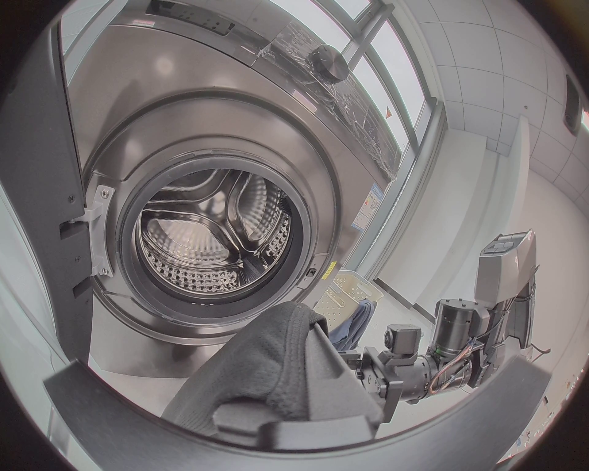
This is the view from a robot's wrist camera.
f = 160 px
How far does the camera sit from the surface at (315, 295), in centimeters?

It's about 41.0 cm away.

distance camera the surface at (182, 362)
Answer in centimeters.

Roughly 27.9 cm.

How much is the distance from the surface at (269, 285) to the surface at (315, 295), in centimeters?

Looks like 13.1 cm.

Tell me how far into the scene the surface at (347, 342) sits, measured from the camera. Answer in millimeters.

About 593 mm.

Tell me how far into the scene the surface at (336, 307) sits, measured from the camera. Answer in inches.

I'd estimate 25.2 in.

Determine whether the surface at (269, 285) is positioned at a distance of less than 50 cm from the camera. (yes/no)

Yes.

